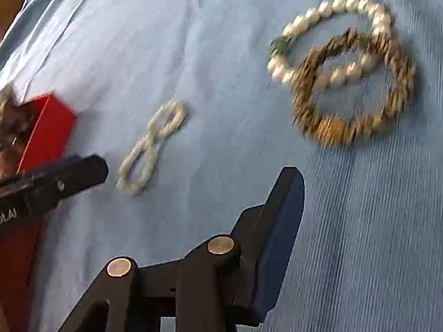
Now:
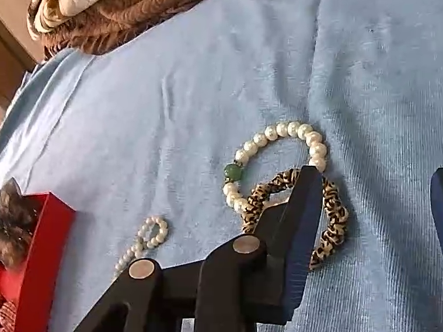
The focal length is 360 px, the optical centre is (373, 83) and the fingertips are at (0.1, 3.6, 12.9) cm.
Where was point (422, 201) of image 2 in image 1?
out of view
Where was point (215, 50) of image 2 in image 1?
out of view
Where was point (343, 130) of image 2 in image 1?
[410, 2]
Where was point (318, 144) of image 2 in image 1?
[381, 15]
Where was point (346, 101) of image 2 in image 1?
out of view
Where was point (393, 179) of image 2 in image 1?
out of view
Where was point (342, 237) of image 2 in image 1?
[411, 92]
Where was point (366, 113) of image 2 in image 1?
out of view
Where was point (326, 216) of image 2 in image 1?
[392, 75]
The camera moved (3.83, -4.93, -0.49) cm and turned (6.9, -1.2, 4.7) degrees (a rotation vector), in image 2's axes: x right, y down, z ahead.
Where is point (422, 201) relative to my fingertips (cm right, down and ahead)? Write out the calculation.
In image 1: out of view, so can't triangulate
Depth: about 16.0 cm
Right of the camera: about 2.2 cm
Down from the camera: about 5.5 cm
From the fingertips = (right, down, depth) - fingertips = (2.2, 5.5, 16.0) - (0.1, 3.6, 12.9) = (2.1, 1.9, 3.1) cm
Is that point where the fingertips would close? no
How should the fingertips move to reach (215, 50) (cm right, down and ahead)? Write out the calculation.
In image 1: out of view, so can't triangulate
Depth: about 32.5 cm
Right of the camera: about -15.4 cm
Down from the camera: about -3.2 cm
From the fingertips = (right, down, depth) - fingertips = (-15.4, -3.2, 32.5) - (0.1, 3.6, 12.9) = (-15.5, -6.8, 19.6) cm
Is that point where the fingertips would close? no
